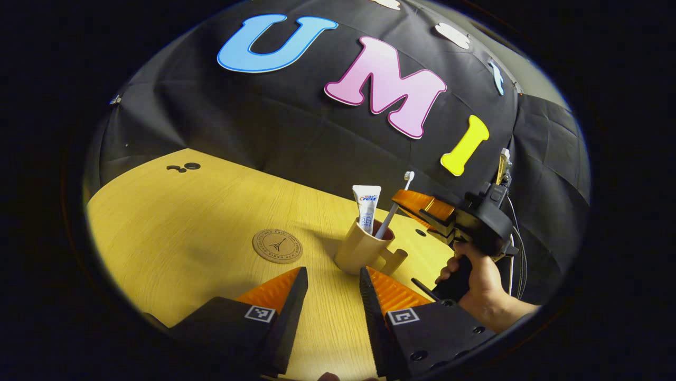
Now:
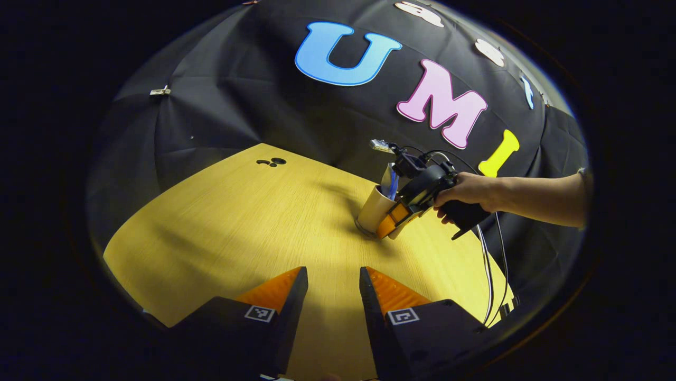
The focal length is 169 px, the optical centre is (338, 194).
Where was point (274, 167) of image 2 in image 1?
[183, 172]
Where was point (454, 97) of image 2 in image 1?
[402, 76]
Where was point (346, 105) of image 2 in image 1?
[265, 94]
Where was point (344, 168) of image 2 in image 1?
[271, 171]
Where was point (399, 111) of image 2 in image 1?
[328, 94]
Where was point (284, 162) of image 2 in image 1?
[198, 167]
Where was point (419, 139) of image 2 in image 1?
[357, 129]
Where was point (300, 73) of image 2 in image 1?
[220, 67]
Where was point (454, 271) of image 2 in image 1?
hidden
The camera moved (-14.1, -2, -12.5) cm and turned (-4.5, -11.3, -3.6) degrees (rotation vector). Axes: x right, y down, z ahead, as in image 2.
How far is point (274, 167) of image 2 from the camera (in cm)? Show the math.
Same point in image 1: (183, 172)
Lens distortion: too large to triangulate
Depth by eye ≈ 49.9 cm
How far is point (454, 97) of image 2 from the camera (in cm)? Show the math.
Same point in image 1: (402, 76)
Lens distortion: too large to triangulate
Depth by eye ≈ 42.1 cm
